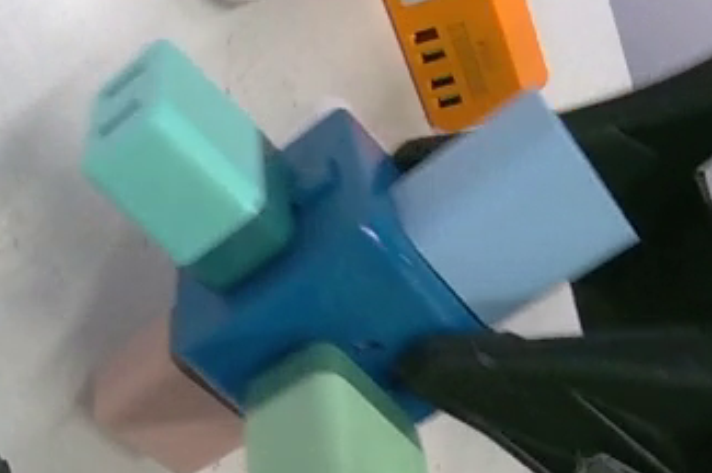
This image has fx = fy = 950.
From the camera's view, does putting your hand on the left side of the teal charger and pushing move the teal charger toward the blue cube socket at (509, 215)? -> yes
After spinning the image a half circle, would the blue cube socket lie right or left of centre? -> left
